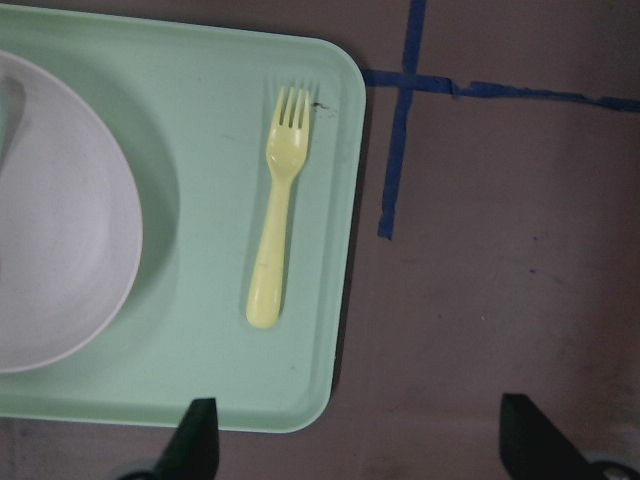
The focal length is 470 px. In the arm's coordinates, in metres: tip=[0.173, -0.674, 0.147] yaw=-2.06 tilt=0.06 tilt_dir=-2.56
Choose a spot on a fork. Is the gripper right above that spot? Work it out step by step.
Fork: pixel (277, 230)
Where the gripper would land: (326, 290)
Offset right in the image: about -0.031 m
Offset up in the image: about 0.043 m
Image right, in the arm's axes = (cos(yaw), sin(yaw)) = (cos(-2.06), sin(-2.06)) = (-0.470, -0.883)
Image up, in the arm's axes = (-sin(yaw), cos(yaw)) = (0.883, -0.470)
Move = offset right * image right + offset up * image up = -0.031 * (-0.470, -0.883) + 0.043 * (0.883, -0.470) = (0.053, 0.007) m
Target = tip + move = (0.173, -0.674) + (0.053, 0.007) = (0.226, -0.667) m
Length of the move = sqrt(0.053^2 + 0.007^2) = 0.053 m
Lined up (within 0.02 m)? 0.053 >= 0.02, so no
